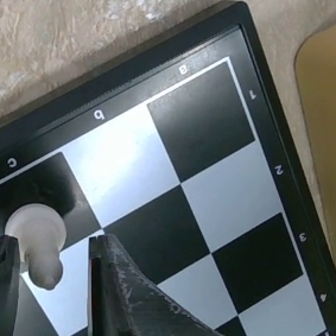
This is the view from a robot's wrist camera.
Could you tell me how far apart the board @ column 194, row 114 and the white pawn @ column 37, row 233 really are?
66 mm
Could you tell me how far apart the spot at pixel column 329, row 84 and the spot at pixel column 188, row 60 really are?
54 mm
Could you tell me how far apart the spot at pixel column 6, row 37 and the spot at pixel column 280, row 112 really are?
100 mm
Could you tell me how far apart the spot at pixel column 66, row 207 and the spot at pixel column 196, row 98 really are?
57 mm
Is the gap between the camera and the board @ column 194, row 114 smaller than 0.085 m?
no
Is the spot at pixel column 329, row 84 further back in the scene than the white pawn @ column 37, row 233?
yes
